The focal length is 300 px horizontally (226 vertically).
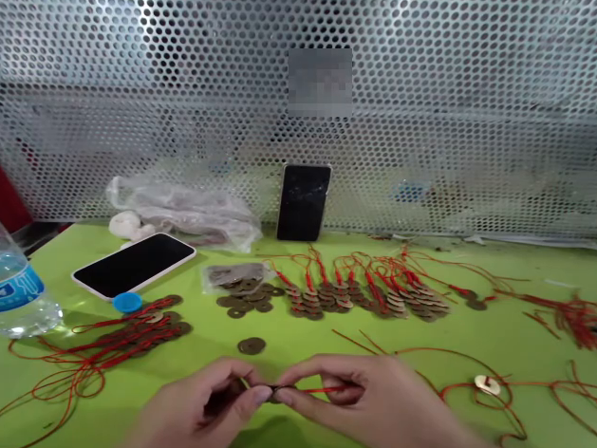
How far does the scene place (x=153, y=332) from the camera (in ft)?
0.931

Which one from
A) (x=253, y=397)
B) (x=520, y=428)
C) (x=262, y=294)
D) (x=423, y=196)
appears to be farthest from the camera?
(x=423, y=196)

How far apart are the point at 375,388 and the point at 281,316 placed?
0.619ft

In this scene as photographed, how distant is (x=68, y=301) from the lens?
31.3 cm

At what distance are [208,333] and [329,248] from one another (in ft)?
0.972

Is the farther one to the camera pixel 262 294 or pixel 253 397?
pixel 262 294

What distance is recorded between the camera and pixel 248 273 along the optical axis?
1.357 ft

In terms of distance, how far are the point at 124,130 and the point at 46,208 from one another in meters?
0.255

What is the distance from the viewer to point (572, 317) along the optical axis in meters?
0.423

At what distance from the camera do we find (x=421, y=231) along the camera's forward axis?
63.8 centimetres

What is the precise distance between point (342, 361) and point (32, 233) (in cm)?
62.6

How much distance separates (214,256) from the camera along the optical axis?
45.2 cm

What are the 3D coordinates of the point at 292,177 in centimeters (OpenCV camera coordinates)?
(-1.2, -9.6, 51.0)

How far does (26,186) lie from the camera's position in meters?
0.475

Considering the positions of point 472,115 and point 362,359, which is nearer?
point 362,359

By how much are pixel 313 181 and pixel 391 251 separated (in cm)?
20.9

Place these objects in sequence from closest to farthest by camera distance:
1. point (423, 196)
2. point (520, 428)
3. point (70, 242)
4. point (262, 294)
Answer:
point (520, 428) → point (262, 294) → point (70, 242) → point (423, 196)

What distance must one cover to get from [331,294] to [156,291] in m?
0.232

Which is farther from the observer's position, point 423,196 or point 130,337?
point 423,196

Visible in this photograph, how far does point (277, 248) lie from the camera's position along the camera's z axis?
20.18 inches

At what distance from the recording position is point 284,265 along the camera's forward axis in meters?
0.453

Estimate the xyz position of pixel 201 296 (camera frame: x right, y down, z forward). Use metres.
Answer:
(-0.124, 0.121, 0.355)

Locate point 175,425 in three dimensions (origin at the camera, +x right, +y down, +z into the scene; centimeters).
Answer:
(-6.6, 14.5, 13.2)
